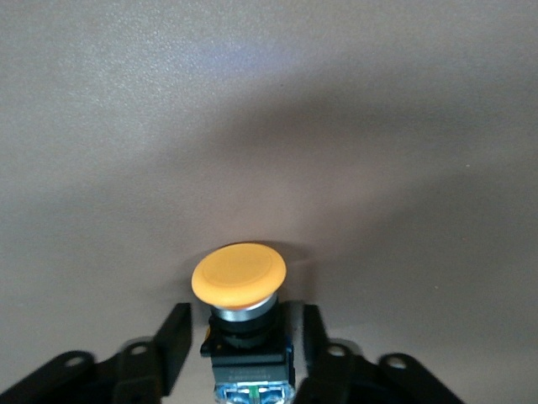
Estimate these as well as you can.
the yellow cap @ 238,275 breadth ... 0.038 metres
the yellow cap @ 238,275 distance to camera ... 0.131 metres
